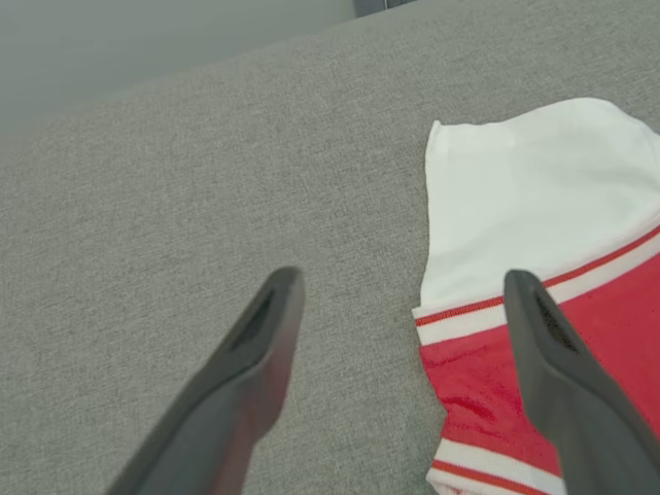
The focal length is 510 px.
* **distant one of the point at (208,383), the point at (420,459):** the point at (420,459)
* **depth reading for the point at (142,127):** 34.8 cm
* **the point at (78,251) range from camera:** 29.9 cm
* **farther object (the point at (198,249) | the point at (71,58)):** the point at (71,58)
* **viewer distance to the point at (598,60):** 28.9 cm
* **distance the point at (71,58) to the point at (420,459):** 64.8 cm
